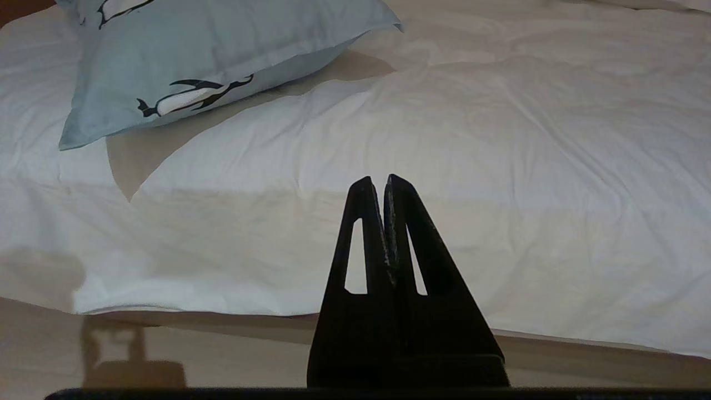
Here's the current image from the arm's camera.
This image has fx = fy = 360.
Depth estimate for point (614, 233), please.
37.2 centimetres
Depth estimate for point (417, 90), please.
47.3 centimetres
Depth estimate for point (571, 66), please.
54.0 centimetres
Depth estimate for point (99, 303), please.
56.1 centimetres
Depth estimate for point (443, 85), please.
48.7 centimetres
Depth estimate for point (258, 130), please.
42.6 centimetres
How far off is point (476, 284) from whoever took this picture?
43.5 centimetres
